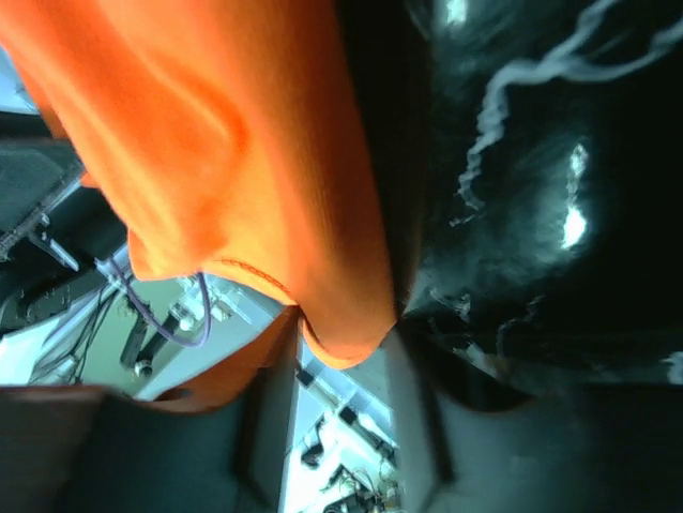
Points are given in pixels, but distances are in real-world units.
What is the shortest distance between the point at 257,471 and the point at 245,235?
2.45 inches

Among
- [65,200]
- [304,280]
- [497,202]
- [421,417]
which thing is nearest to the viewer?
[497,202]

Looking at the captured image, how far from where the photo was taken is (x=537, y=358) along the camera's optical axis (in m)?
0.078

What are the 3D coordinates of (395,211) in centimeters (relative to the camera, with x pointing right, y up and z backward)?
(1.0, 0.8, -7.4)

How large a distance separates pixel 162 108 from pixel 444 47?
6.0cm

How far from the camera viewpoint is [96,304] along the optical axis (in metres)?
0.705

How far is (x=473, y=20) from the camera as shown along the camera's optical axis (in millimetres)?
37

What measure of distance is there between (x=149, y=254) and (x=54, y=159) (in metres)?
0.101

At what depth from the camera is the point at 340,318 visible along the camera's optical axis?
108 millimetres

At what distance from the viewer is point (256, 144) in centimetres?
7.8

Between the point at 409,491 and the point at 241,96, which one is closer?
the point at 241,96

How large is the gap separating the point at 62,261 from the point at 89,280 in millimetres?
31

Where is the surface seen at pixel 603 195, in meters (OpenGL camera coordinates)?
(0.026, 0.006, -0.041)

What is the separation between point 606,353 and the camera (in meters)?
0.061

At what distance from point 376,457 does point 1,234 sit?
0.847 meters

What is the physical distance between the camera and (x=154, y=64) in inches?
2.82

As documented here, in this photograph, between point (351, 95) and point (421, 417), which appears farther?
point (421, 417)

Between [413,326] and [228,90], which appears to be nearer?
[228,90]

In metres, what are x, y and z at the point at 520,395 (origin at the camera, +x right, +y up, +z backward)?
(0.032, -0.024, -0.073)

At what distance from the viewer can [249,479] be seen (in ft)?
0.237

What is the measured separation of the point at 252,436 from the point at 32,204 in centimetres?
18.5

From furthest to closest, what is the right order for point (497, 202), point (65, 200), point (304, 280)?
point (65, 200) > point (304, 280) > point (497, 202)

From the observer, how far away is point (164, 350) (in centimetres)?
137.8
